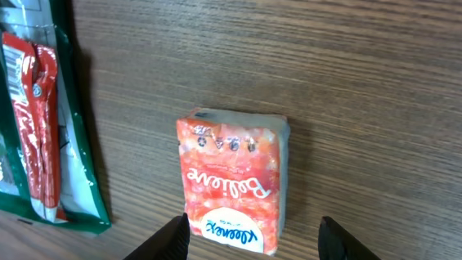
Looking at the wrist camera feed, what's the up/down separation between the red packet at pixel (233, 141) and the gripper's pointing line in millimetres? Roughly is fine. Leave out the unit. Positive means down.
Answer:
-16
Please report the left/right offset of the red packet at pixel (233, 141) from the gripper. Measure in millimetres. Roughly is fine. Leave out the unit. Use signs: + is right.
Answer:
-9
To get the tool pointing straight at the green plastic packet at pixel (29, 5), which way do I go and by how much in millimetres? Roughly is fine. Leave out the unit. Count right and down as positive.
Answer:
[-129, -75]
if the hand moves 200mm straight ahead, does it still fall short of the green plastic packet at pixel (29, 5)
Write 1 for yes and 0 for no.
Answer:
0
